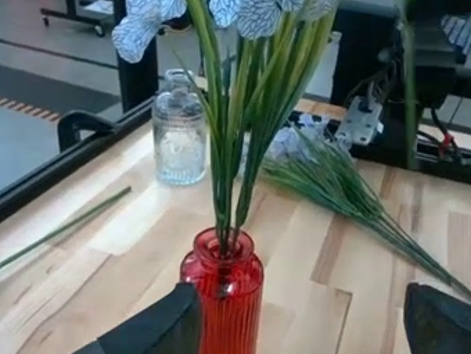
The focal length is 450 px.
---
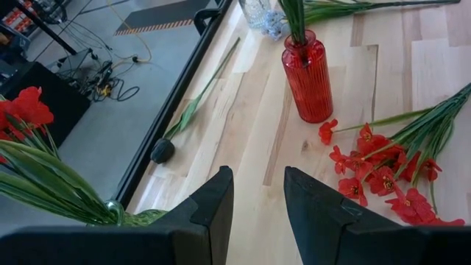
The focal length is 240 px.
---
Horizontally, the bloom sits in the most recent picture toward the right.
